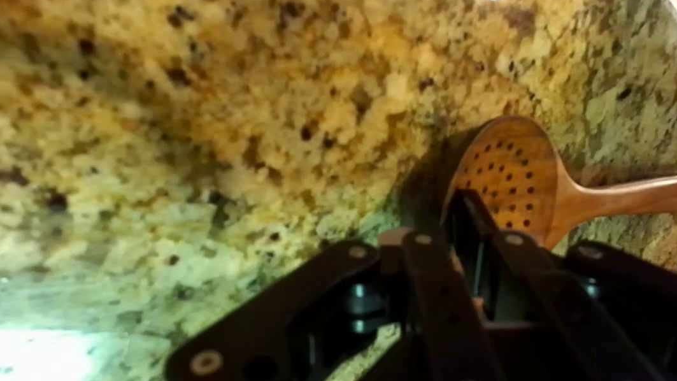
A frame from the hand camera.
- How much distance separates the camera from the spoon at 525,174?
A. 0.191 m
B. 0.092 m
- A
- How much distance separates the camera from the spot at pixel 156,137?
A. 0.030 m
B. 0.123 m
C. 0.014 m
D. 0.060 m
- B
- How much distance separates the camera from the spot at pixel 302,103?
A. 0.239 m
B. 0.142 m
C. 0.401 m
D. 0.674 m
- B
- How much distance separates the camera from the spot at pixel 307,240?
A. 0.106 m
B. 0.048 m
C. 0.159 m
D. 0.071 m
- C
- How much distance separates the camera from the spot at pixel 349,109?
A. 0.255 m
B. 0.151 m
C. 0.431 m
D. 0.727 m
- B
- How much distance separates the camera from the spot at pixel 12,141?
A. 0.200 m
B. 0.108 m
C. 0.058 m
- B
